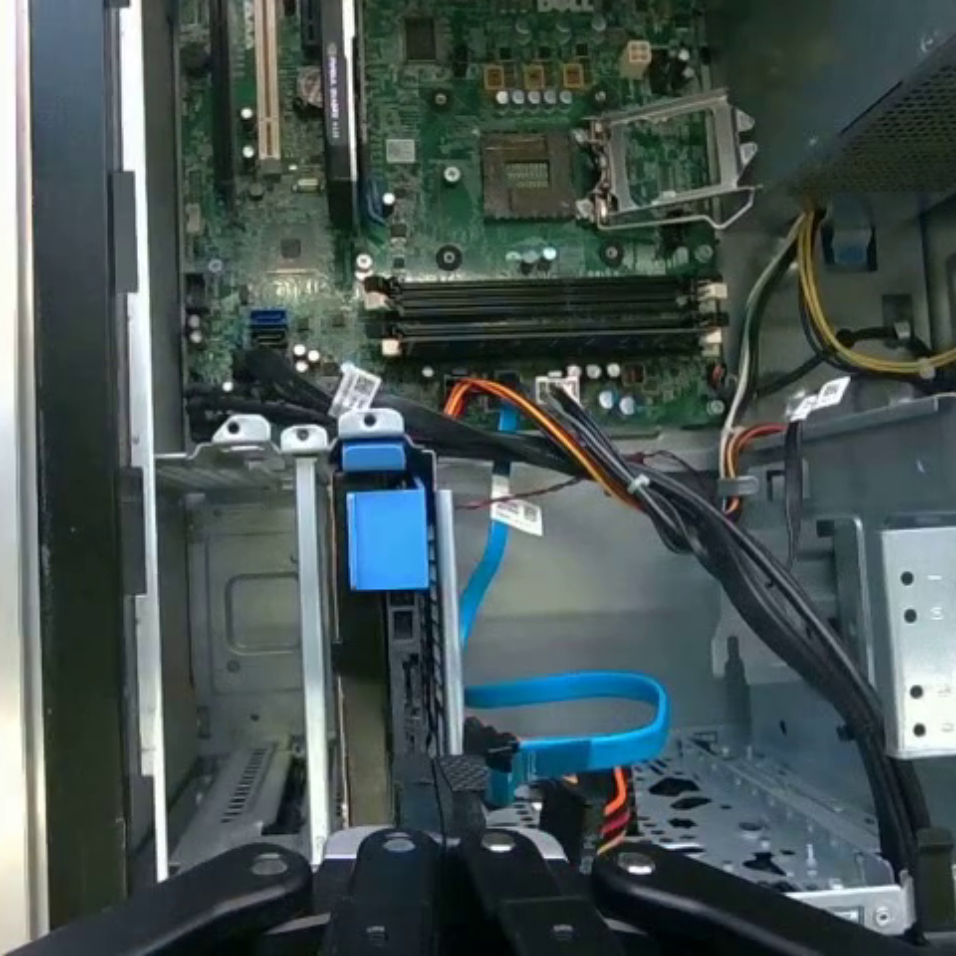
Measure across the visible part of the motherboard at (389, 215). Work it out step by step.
Actual span ≈ 22.7 cm
Edges: (182, 215), (684, 215)
Apparent span = 684 − 182 = 502 px
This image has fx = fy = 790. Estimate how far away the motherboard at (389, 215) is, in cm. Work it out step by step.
Distance = focal length × actual span / apparent span = 790 × 22.7 / 502 = 35.7 cm
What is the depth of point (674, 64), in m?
0.37
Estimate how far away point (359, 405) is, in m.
0.29
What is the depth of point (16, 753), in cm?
35.9
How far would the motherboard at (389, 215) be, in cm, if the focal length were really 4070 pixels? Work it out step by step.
Distance = focal length × actual span / apparent span = 4070 × 22.7 / 502 = 184.0 cm
